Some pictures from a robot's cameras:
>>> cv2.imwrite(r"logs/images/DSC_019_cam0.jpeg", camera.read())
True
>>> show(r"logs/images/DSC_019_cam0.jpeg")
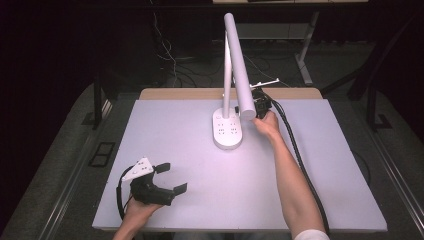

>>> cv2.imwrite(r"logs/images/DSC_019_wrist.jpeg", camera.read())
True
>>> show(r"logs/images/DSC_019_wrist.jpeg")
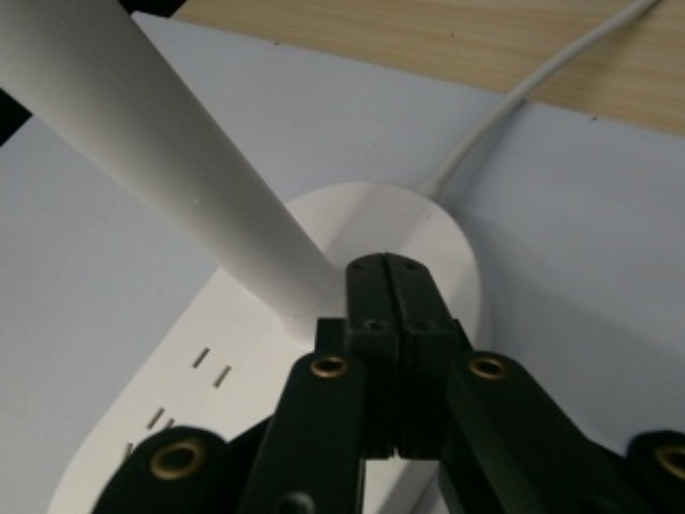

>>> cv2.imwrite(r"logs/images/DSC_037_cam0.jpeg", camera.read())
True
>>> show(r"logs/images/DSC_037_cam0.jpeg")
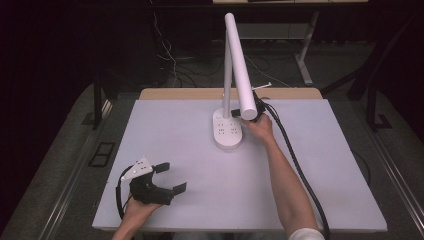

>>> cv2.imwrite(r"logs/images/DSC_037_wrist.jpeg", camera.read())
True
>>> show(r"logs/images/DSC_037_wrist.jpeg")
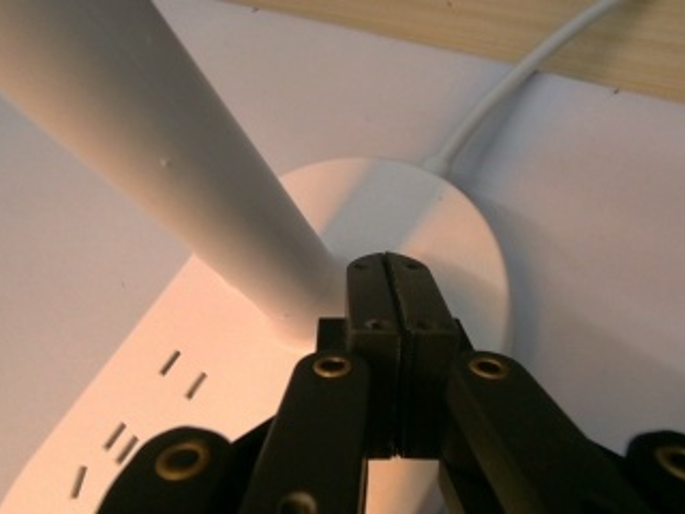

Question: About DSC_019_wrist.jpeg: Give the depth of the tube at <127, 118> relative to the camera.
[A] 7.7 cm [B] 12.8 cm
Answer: [A] 7.7 cm

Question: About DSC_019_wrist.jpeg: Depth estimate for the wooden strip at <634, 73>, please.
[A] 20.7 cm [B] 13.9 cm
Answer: [A] 20.7 cm

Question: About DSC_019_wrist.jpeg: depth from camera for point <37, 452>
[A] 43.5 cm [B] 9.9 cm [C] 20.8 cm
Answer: [C] 20.8 cm

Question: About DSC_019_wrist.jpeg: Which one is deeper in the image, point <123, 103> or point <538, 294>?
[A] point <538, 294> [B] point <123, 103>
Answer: [A] point <538, 294>

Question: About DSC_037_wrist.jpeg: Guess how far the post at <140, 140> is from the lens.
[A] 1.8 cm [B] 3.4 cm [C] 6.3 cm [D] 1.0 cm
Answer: [C] 6.3 cm

